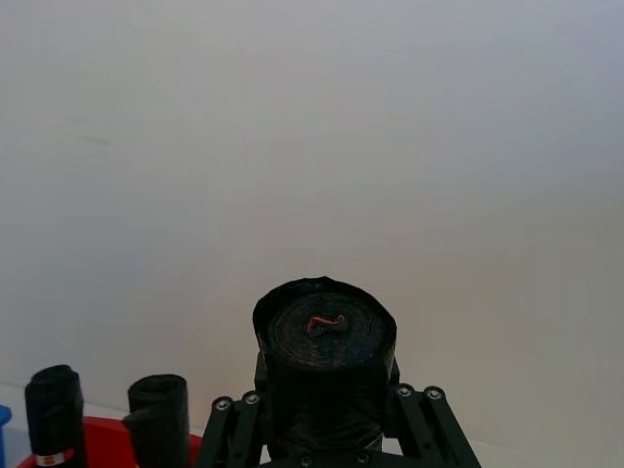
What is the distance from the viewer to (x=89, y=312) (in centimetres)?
54.0

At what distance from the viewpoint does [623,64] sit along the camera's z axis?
0.353 meters

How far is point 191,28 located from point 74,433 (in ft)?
1.300

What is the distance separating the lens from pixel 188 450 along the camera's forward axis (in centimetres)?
37.0

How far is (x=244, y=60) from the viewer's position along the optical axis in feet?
1.399

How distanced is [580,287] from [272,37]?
380 millimetres

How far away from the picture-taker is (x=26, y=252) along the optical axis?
541 millimetres

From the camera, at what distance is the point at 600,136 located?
369 millimetres

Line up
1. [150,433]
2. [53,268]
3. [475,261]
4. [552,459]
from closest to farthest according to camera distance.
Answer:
1. [150,433]
2. [475,261]
3. [552,459]
4. [53,268]

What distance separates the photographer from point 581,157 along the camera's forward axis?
37.6 cm

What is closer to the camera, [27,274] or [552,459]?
[552,459]

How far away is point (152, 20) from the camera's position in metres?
0.440

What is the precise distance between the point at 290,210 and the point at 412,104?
0.160 metres

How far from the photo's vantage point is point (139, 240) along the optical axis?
50.0cm

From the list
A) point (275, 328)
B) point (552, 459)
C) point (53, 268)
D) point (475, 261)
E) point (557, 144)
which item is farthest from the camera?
point (53, 268)

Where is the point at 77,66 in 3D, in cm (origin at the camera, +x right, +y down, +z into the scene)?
(-26.0, -18.6, 47.1)

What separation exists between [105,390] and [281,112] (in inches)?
16.91

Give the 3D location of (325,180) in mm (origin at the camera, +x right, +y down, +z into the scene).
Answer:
(13, -54, 434)

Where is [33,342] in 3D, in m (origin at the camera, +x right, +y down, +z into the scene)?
(-0.374, 0.146, 0.572)

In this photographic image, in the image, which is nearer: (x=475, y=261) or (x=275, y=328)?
(x=275, y=328)

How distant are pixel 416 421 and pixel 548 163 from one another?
1.110 feet

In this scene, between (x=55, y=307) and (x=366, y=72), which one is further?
(x=55, y=307)

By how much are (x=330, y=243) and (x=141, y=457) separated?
0.254 meters
